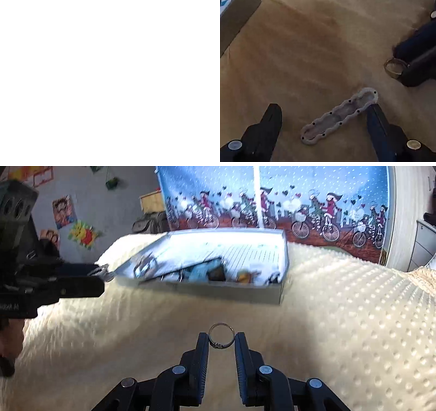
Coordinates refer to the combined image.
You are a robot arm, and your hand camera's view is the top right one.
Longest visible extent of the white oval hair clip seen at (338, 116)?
59mm.
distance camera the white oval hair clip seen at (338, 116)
120mm.
